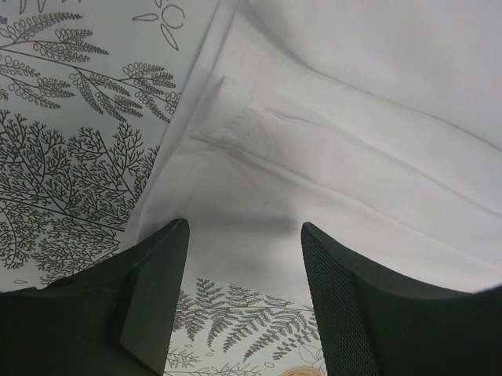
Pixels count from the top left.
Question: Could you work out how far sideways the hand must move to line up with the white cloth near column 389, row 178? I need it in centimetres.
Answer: 7.8 centimetres right or so.

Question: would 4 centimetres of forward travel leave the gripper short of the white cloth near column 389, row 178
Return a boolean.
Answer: false

